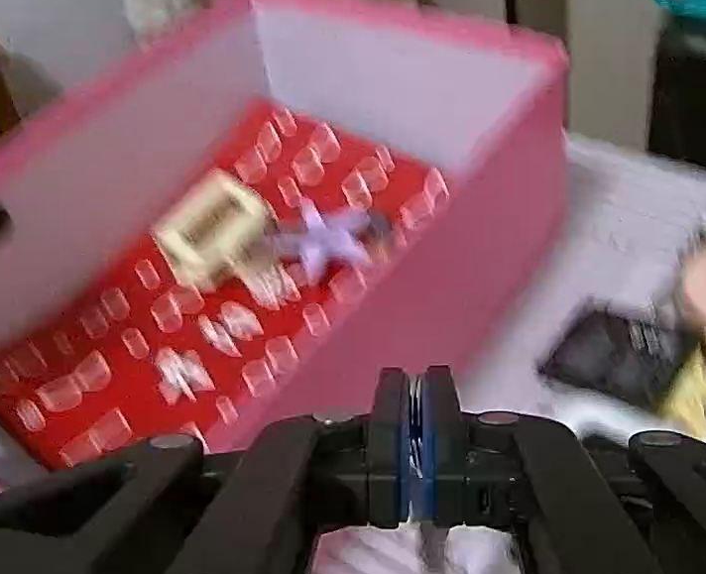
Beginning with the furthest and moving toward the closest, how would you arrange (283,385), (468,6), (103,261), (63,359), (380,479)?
(468,6), (103,261), (63,359), (283,385), (380,479)

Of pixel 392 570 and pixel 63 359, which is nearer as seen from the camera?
pixel 392 570

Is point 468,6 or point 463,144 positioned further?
point 468,6

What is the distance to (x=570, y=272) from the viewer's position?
0.374 meters

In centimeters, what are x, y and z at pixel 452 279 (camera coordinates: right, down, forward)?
(3.9, -0.3, 28.6)

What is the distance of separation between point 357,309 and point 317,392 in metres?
0.029

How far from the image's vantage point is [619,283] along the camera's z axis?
0.362m

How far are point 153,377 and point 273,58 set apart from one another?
214mm

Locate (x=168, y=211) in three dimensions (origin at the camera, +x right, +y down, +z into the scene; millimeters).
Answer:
(-110, -43, 429)

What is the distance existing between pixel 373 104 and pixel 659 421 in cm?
23.4

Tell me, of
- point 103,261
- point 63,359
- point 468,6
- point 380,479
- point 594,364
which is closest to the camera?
point 380,479

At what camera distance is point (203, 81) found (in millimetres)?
419

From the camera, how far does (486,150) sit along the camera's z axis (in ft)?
0.894

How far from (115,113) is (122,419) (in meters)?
0.163

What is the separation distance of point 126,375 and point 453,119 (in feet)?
0.696

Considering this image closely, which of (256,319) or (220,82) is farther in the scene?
(220,82)

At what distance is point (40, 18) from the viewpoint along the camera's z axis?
1466 millimetres

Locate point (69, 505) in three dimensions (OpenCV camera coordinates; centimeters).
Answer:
(-3.2, 2.5, 7.8)

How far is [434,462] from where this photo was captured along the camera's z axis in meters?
0.099

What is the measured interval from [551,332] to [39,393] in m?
0.251

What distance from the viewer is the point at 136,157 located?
397 millimetres

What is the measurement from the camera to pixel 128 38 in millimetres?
1657

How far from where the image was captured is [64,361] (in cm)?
35.4
